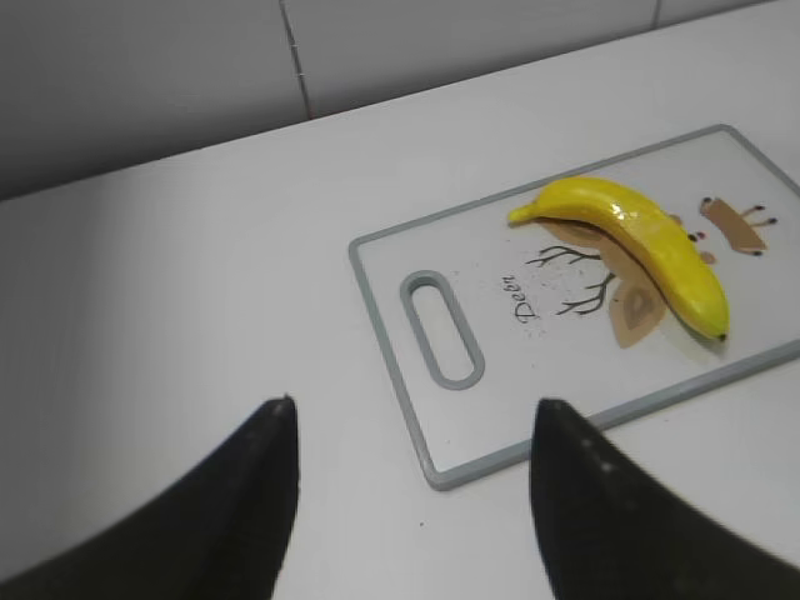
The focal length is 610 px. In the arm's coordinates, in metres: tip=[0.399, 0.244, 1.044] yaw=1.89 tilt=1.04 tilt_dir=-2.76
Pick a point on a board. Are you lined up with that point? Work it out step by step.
Board: pixel (400, 376)
Going straight down, the gripper lands: below the picture
Gap right in the picture ~ -0.036 m
Gap up in the picture ~ 0.174 m
Picture right, in the arm's axes = (cos(yaw), sin(yaw)) = (cos(1.89), sin(1.89)) = (-0.314, 0.949)
Picture up, in the arm's axes = (-sin(yaw), cos(yaw)) = (-0.949, -0.314)
Move = gap right * picture right + gap up * picture up = -0.036 * (-0.314, 0.949) + 0.174 * (-0.949, -0.314) = (-0.154, -0.089) m
Goal = tip + move = (0.399, 0.244) + (-0.154, -0.089) = (0.245, 0.155) m
Distance to move = sqrt((-0.154)**2 + (-0.089)**2) = 0.178 m
Lined up (within 0.02 m)? 0.178 >= 0.02, so no
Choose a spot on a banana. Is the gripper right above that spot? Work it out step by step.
Banana: pixel (644, 241)
Going straight down, the gripper lands: below the picture
Gap right in the picture ~ 0.148 m
Gap up in the picture ~ 0.259 m
Picture right, in the arm's axes = (cos(yaw), sin(yaw)) = (cos(1.89), sin(1.89)) = (-0.314, 0.949)
Picture up, in the arm's axes = (-sin(yaw), cos(yaw)) = (-0.949, -0.314)
Move = gap right * picture right + gap up * picture up = 0.148 * (-0.314, 0.949) + 0.259 * (-0.949, -0.314) = (-0.292, 0.059) m
Goal = tip + move = (0.399, 0.244) + (-0.292, 0.059) = (0.107, 0.303) m
Distance to move = sqrt((-0.292)**2 + 0.059**2) = 0.298 m
Lined up (within 0.02 m)? 0.298 >= 0.02, so no
